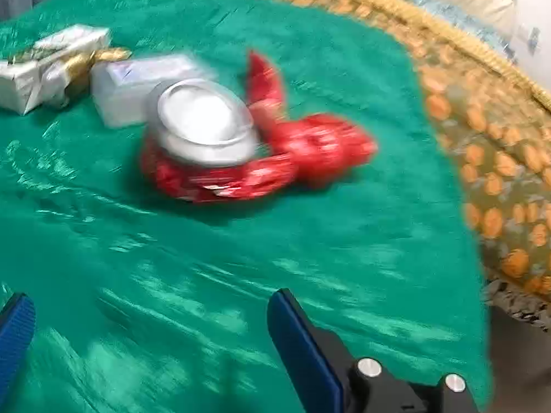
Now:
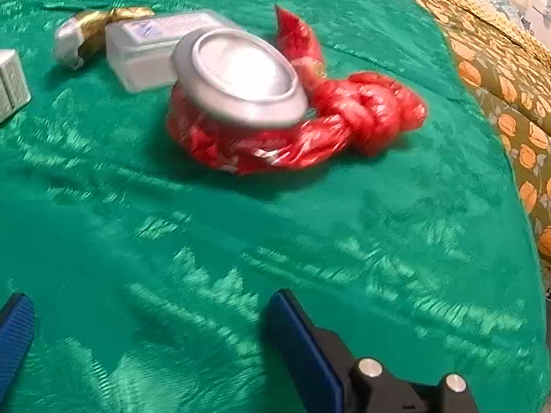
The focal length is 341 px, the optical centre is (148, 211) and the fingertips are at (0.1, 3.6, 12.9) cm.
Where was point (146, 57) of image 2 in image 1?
[126, 97]
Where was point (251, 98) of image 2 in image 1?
[205, 142]
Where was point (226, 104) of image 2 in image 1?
[184, 147]
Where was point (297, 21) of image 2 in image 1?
[266, 63]
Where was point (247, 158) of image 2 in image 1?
[202, 190]
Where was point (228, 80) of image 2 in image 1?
[186, 126]
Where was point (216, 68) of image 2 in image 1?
[177, 116]
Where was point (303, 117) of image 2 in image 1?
[253, 157]
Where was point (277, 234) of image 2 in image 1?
[223, 253]
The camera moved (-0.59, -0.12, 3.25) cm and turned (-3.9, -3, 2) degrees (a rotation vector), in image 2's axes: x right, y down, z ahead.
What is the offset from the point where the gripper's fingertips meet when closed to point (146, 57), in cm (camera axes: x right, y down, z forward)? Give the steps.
Same point in image 1: (126, 97)
Lens distortion: too large to triangulate
Depth by eye ≈ 19.7 cm
Right of the camera ≈ -0.1 cm
Down from the camera ≈ -9.6 cm
From the fingertips = (right, down, depth) − fingertips = (-0.1, -9.6, 19.7) − (0.1, 3.6, 12.9) = (-0.2, -13.2, 6.8) cm
Between the fingers? no
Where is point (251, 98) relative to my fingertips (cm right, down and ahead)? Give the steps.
Same point in image 1: (205, 142)
Lens distortion: too large to triangulate
Depth by eye ≈ 12.9 cm
Right of the camera ≈ 4.2 cm
Down from the camera ≈ -4.6 cm
From the fingertips = (right, down, depth) − fingertips = (4.2, -4.6, 12.9) − (0.1, 3.6, 12.9) = (4.1, -8.2, 0.0) cm
Between the fingers? no
